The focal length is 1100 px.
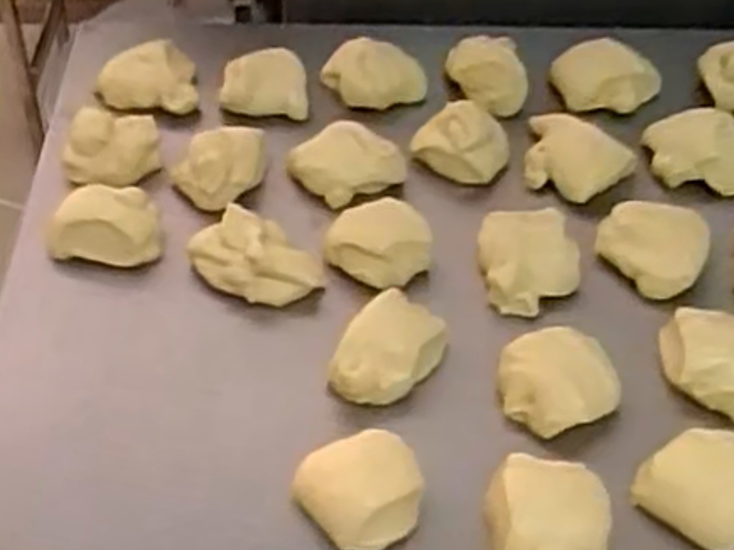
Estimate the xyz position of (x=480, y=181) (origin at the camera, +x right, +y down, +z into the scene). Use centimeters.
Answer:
(7.3, -6.2, 74.1)

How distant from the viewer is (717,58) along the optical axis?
0.805 m

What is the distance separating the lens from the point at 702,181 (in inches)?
29.30

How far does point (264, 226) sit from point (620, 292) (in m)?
0.221

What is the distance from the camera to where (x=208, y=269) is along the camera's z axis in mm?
663

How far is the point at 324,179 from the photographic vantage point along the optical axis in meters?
0.719

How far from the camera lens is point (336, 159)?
714 mm

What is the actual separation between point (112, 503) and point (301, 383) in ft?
0.414

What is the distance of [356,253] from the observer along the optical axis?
66.9 centimetres

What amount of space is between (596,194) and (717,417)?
17.2cm

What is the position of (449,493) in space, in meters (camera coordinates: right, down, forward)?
(0.042, 0.116, 0.594)

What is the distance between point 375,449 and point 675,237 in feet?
0.802

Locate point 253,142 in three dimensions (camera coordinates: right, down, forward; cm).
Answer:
(-7.8, -9.0, 74.1)

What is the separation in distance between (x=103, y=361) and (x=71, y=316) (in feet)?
0.180

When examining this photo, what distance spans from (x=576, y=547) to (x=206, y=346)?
0.237 meters

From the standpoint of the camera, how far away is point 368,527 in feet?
1.805

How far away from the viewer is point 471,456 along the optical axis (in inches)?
23.96

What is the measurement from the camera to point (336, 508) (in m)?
0.551
